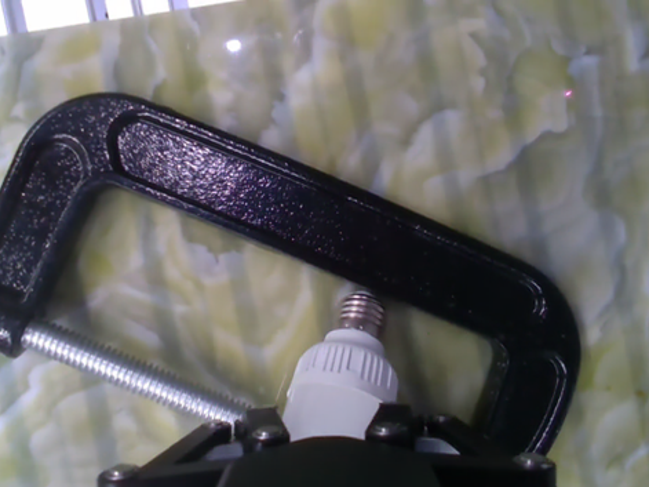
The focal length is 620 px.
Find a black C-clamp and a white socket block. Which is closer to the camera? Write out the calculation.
Black C-clamp: pixel (109, 140), depth ≈ 29.9 cm
White socket block: pixel (345, 380), depth ≈ 26.5 cm
Comparison: 26.5 < 29.9
Answer: white socket block
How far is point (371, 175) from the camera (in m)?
0.326
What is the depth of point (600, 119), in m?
0.339
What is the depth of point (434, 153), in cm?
33.0
